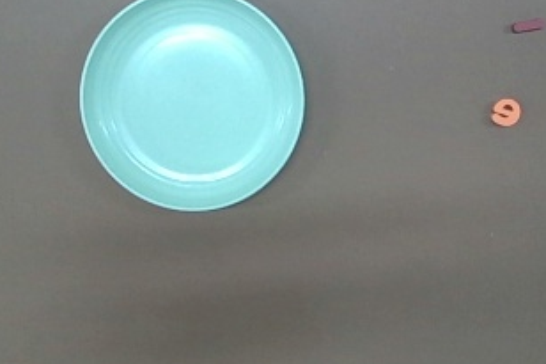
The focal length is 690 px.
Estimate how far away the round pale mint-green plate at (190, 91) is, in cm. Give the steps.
Real span ≈ 19.7 cm
Opposite edges: (80, 99), (304, 99)
Span in pixels = 304 − 80 = 224 px
Depth = focal length × real span / span in pixels = 690 × 19.7 / 224 = 60.7 cm
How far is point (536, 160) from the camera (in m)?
0.64
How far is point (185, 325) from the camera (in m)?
0.66
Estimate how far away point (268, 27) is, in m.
0.60
